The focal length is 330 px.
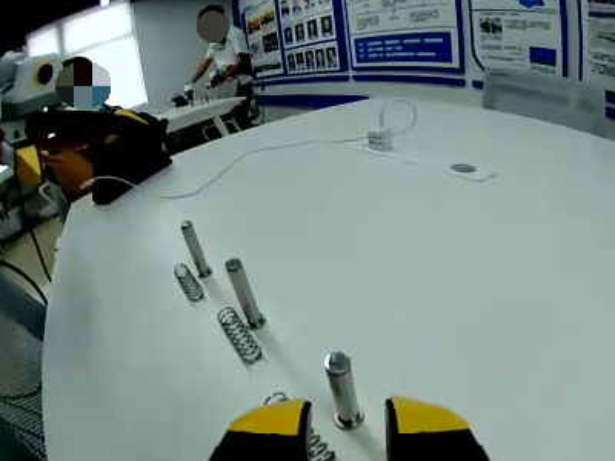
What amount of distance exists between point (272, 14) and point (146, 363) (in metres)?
4.14

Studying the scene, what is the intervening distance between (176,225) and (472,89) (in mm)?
2216

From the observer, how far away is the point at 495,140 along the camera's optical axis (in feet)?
1.86

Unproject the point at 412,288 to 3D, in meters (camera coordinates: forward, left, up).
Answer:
(0.243, -0.082, -0.045)

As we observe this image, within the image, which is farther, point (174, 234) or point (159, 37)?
point (159, 37)

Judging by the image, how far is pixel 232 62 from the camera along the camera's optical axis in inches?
97.54

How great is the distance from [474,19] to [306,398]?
2.35 meters

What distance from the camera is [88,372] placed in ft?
0.69

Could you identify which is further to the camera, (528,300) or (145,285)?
(145,285)

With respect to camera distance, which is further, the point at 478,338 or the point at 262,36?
the point at 262,36

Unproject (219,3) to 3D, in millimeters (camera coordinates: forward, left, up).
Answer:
(3813, 1409, 3322)

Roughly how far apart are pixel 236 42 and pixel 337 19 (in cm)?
96.7

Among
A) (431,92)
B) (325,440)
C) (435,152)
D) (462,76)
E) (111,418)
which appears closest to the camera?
(325,440)

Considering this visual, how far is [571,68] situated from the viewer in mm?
1249

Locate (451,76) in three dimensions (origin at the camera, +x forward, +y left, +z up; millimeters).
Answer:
(2001, -1000, 1144)

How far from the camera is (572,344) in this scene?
6.16 inches

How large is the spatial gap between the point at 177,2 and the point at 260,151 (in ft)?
14.92

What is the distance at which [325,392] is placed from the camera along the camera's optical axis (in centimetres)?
17.7

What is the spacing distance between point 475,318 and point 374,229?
0.500 feet

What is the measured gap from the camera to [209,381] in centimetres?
19.6

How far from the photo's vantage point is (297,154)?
2.026ft

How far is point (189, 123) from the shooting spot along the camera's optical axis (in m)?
2.07

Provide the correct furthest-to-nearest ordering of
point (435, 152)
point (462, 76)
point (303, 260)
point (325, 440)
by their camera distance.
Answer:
point (462, 76) → point (435, 152) → point (303, 260) → point (325, 440)
